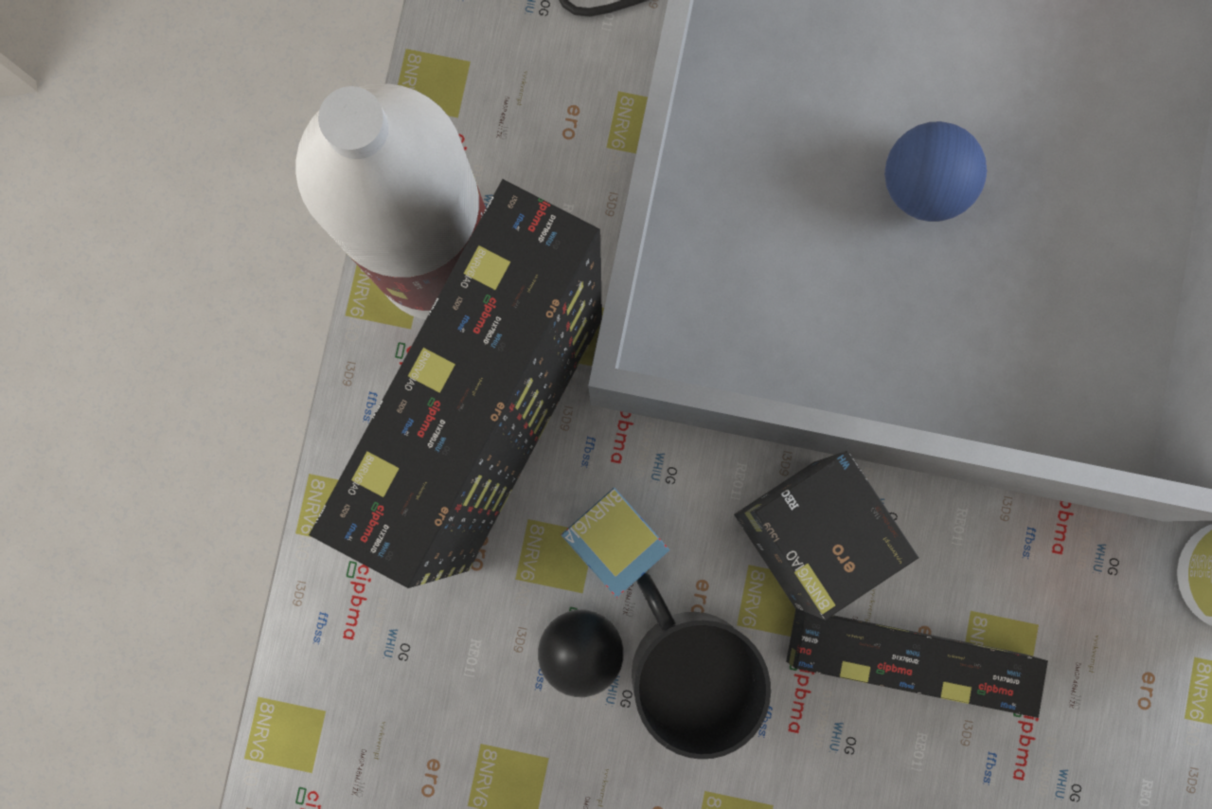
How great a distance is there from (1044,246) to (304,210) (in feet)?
3.28

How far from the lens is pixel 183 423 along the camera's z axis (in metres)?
1.60

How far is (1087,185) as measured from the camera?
914 millimetres

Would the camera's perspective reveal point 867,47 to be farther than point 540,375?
Yes

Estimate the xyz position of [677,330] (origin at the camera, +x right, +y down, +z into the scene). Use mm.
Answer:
(50, -52, 904)

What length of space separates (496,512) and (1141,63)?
1.810ft

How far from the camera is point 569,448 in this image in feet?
2.95

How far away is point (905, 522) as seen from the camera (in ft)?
2.93

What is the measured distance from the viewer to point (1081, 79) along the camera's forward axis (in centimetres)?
92.1

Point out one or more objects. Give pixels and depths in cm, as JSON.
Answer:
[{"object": "ball", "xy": [580, 653], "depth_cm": 82.9}, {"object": "box", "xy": [826, 535], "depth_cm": 76.5}]

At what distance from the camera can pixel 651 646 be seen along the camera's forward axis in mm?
801

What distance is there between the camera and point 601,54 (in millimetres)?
926

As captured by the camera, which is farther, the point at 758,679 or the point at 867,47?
the point at 867,47

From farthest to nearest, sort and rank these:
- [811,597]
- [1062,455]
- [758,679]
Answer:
1. [1062,455]
2. [758,679]
3. [811,597]

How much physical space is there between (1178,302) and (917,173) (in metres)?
0.22

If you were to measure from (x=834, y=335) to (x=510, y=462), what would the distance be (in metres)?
0.26

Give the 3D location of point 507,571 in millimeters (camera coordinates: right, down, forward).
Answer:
(-68, 114, 891)

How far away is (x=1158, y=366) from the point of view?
90.1 centimetres
